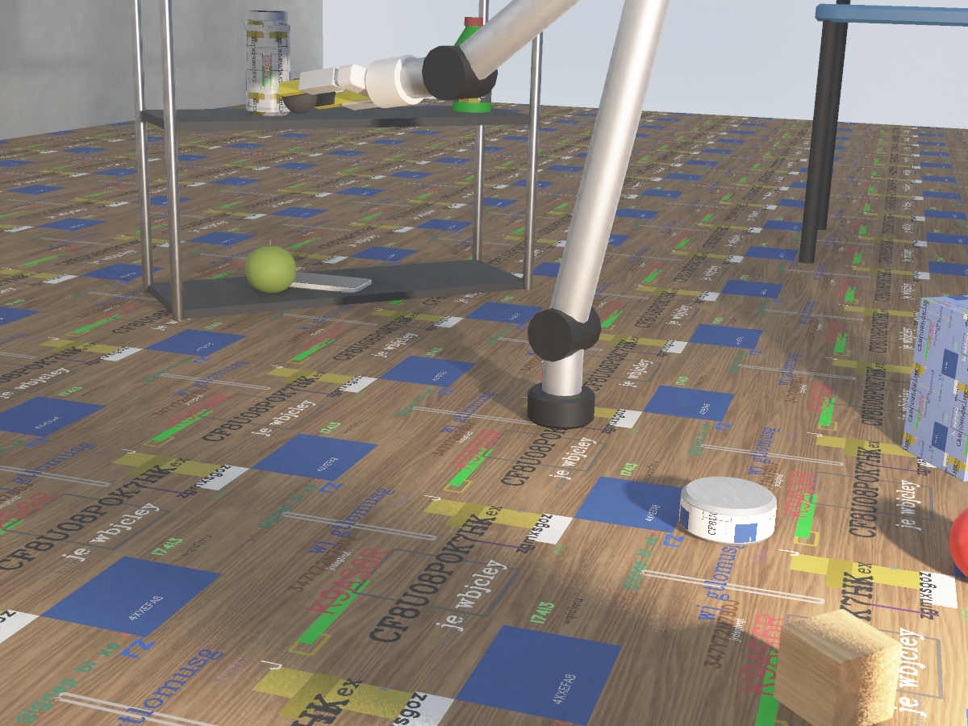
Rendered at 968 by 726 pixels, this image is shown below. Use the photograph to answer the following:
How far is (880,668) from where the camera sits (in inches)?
32.56

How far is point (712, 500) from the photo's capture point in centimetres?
111.5

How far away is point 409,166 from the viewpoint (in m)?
3.450

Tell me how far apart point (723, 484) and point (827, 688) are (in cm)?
34.9

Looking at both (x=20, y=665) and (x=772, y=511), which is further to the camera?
(x=772, y=511)

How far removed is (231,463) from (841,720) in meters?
0.670

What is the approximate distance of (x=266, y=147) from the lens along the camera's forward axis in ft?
12.381

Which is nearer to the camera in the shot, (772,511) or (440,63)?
(772,511)

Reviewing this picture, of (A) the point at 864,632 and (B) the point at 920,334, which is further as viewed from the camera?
(B) the point at 920,334

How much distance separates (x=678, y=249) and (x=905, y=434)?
110.2 cm

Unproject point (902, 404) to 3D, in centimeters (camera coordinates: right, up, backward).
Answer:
(50.3, -5.0, -151.6)

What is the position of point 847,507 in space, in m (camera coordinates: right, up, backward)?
(0.346, -0.138, -1.200)

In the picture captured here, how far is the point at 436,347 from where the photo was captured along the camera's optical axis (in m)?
1.700

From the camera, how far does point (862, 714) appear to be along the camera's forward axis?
83.1 cm

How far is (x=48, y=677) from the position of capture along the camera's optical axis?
2.841ft

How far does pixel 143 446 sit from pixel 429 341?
20.46 inches

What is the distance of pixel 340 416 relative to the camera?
1412 millimetres
